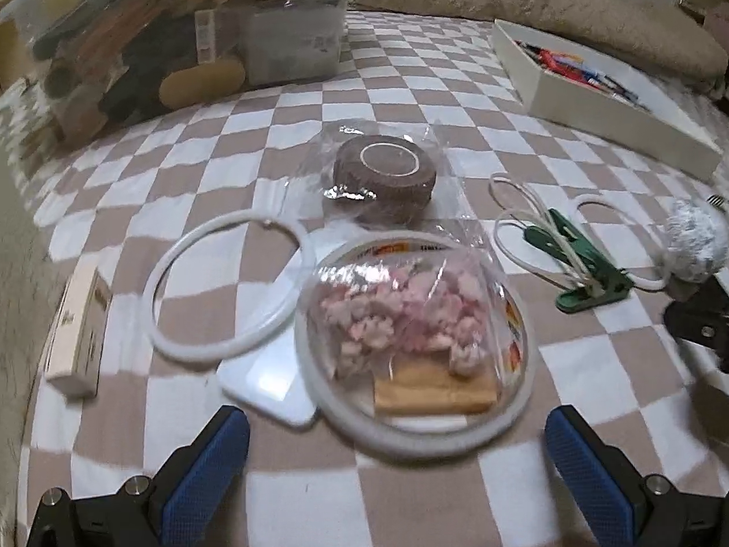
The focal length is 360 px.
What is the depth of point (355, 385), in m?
0.109
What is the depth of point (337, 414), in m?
0.100
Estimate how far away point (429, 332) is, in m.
0.116
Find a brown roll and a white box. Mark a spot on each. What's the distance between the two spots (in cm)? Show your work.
Brown roll: at (383, 176), depth ≈ 15.4 cm
White box: at (662, 133), depth ≈ 26.3 cm
Gap across the image ≈ 31.6 cm
Depth gap = 26.3 - 15.4 = 10.9 cm
Distance = √(gap across the image² + depth gap²) = √(31.6² + 10.9²) = 33.4 cm
